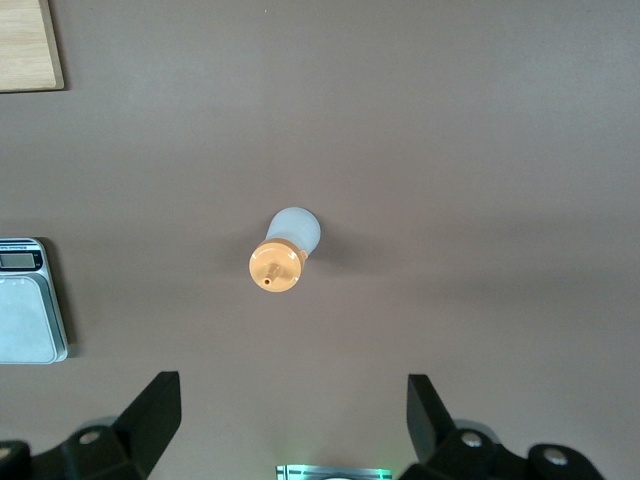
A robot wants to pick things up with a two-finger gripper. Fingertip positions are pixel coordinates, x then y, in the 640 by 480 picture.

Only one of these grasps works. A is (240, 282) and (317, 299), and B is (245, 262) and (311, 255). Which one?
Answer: B

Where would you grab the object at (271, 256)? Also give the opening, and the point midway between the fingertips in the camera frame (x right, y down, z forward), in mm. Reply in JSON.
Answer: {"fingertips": [[248, 241], [310, 277]], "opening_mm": 74, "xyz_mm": [-44, 19, 401]}

